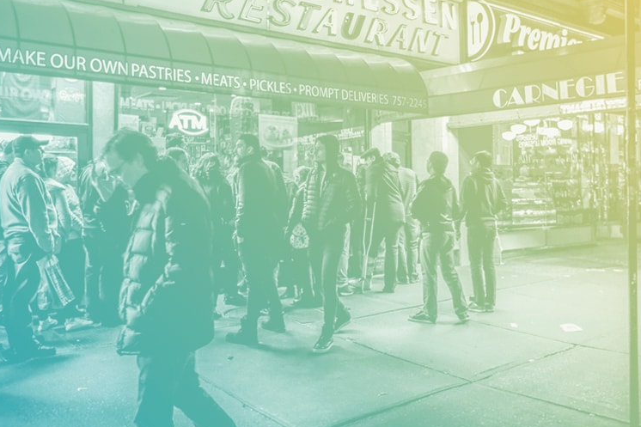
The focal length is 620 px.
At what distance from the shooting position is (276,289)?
7.17 m

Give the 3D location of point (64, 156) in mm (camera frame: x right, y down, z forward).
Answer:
(-3502, -788, 8632)

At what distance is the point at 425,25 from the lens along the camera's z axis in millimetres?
11836

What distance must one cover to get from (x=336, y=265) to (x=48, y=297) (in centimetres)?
352

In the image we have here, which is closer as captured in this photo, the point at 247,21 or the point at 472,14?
the point at 247,21

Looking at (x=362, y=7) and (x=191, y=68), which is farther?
(x=362, y=7)

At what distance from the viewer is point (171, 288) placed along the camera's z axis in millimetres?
3372

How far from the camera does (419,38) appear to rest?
1179 centimetres

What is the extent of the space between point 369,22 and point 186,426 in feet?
27.5

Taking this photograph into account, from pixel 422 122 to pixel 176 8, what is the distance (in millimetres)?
5494

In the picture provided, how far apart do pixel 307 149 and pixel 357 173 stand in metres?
1.25

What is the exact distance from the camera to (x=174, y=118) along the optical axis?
9.62 metres

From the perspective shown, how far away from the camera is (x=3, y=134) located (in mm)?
8055

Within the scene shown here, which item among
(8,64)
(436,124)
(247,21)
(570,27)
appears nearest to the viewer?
(8,64)

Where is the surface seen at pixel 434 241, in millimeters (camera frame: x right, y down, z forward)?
(1428, 350, 7661)

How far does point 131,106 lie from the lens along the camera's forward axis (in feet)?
30.3

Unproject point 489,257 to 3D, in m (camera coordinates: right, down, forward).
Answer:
(2.27, 0.58, 8.19)

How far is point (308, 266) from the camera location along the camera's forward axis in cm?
897

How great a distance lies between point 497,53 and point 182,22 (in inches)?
272

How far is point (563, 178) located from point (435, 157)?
8644mm

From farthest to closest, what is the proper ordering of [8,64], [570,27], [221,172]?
1. [570,27]
2. [221,172]
3. [8,64]

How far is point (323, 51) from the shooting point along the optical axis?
10.1 meters

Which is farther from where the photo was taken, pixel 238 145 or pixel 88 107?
pixel 88 107
